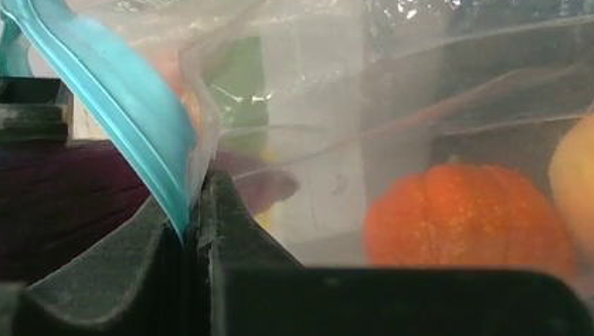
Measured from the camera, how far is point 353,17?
25.1 centimetres

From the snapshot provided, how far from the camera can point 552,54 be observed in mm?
317

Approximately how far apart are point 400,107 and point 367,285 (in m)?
0.257

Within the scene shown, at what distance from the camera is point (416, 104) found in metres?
0.291

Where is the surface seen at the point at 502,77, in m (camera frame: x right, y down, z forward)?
(0.099, -0.045, 0.309)

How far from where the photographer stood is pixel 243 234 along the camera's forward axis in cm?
10.2

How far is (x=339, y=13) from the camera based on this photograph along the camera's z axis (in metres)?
0.245

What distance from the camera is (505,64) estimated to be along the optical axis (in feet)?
1.023

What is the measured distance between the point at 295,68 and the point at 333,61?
0.019m

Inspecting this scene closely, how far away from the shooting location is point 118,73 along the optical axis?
0.372 feet

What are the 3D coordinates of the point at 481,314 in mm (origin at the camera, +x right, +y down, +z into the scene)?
(10, 8, 35)

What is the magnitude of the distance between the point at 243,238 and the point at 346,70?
0.163m

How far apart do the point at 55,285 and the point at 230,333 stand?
49 mm

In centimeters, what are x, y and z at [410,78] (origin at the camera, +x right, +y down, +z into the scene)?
(5.2, -4.2, 29.1)

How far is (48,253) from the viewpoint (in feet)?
0.568

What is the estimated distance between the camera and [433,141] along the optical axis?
291 millimetres
